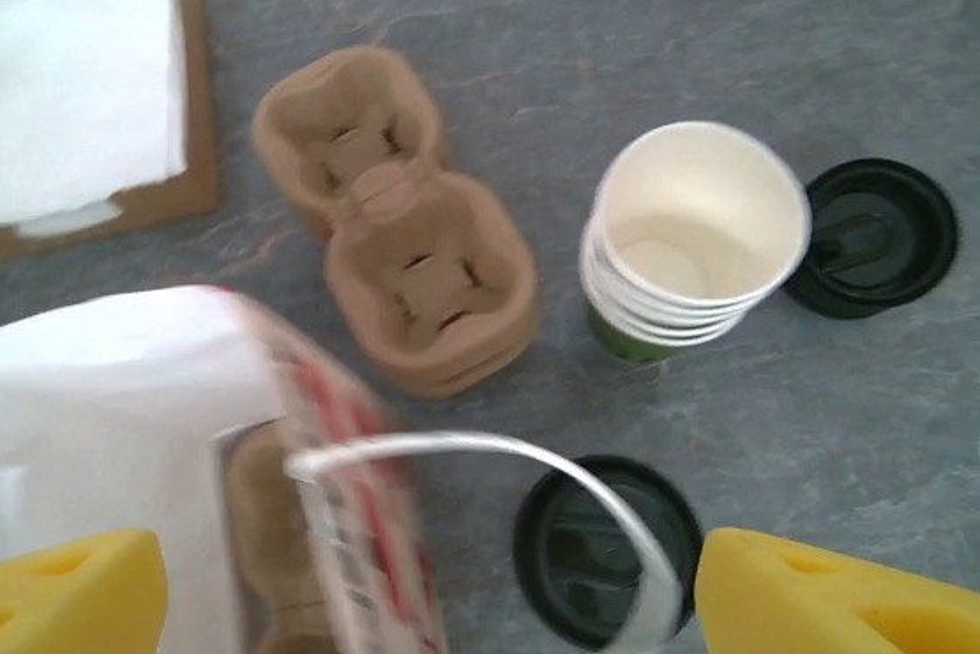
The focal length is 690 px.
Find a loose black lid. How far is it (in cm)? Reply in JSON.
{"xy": [871, 235], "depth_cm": 41.8}
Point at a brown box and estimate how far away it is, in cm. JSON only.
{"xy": [59, 103], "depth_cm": 51.1}
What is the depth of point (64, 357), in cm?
24.4
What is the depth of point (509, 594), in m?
0.422
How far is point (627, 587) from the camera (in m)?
0.305
